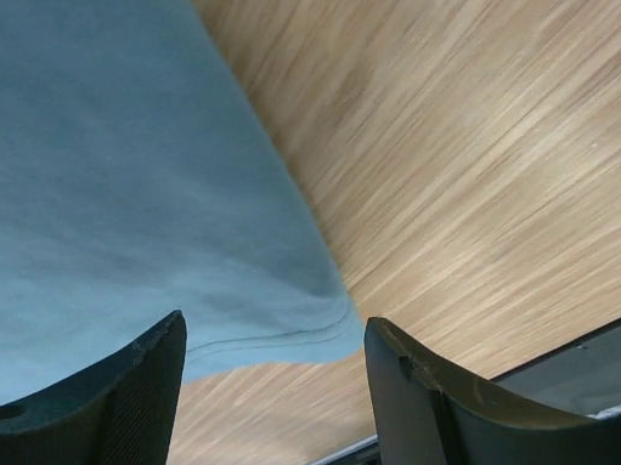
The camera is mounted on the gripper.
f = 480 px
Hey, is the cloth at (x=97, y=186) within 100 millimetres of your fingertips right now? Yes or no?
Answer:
yes
